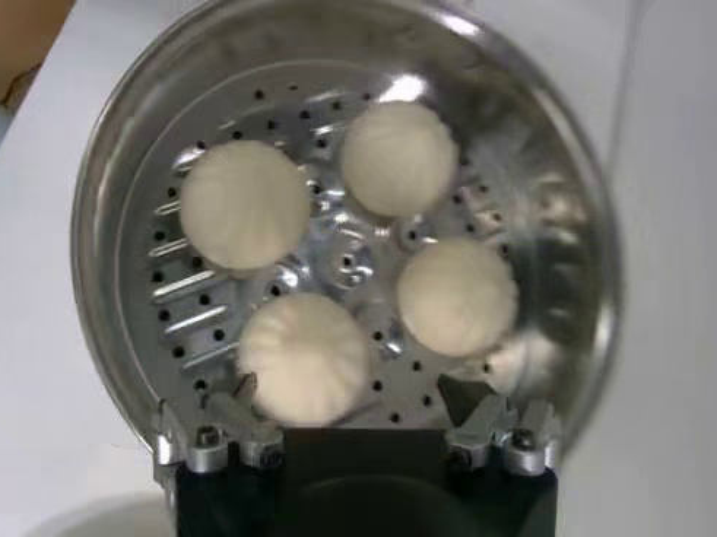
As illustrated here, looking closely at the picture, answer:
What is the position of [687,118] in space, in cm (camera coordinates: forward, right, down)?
(51.9, 34.1, -15.6)

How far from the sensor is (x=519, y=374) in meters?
0.317

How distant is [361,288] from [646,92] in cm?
49.1

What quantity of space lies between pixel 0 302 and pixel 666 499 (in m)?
0.611

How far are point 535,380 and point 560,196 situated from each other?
11.7 centimetres

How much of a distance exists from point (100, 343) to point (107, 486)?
244 millimetres

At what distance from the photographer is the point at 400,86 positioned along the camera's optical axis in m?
0.343

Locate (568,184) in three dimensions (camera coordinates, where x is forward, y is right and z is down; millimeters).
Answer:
(304, 129, -52)

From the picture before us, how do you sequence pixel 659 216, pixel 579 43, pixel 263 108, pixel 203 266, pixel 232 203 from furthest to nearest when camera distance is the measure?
pixel 579 43
pixel 659 216
pixel 263 108
pixel 203 266
pixel 232 203

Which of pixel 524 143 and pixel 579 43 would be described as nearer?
pixel 524 143

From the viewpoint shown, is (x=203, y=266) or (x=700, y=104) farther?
(x=700, y=104)

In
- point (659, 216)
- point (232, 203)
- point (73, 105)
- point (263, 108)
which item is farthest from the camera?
point (659, 216)

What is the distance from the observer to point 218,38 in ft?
0.852

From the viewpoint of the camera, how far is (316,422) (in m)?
0.251

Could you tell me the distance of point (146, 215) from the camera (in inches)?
10.85

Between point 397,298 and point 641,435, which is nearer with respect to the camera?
point 397,298

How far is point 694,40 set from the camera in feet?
1.803

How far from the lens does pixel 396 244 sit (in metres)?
0.322

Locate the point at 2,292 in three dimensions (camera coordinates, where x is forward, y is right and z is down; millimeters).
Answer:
(376, -297, 20)

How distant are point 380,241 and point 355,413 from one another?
112mm

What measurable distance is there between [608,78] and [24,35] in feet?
4.158

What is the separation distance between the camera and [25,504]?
354 millimetres

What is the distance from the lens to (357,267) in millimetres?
311
